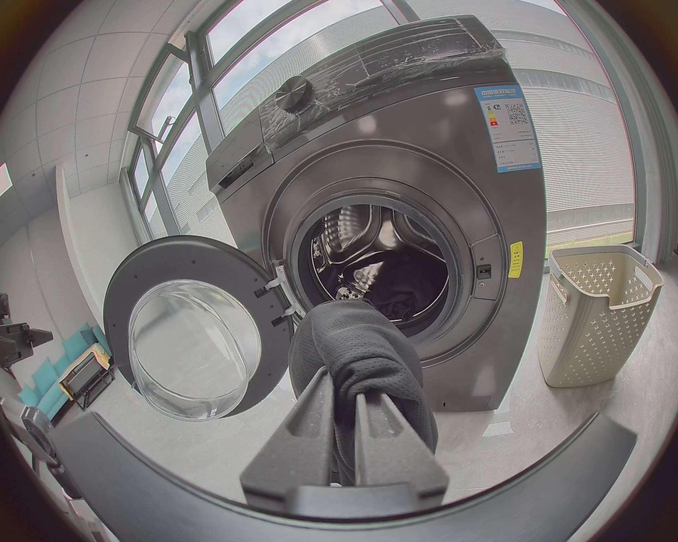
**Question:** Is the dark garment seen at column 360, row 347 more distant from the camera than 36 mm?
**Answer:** yes

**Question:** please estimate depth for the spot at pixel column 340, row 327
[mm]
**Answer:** In this image, the depth of the spot at pixel column 340, row 327 is roughly 100 mm.

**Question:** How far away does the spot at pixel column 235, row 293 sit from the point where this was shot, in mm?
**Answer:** The camera sees the spot at pixel column 235, row 293 at a depth of 335 mm.

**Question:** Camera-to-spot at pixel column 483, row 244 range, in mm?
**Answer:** The photo places the spot at pixel column 483, row 244 at a depth of 212 mm.

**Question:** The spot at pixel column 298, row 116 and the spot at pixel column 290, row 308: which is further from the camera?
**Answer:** Comparing the spot at pixel column 298, row 116 with the spot at pixel column 290, row 308, the object at greater depth is the spot at pixel column 290, row 308.

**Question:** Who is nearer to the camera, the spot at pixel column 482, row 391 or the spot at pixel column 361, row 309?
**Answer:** From the camera's viewpoint, the closer of the spot at pixel column 482, row 391 and the spot at pixel column 361, row 309 is the spot at pixel column 361, row 309.

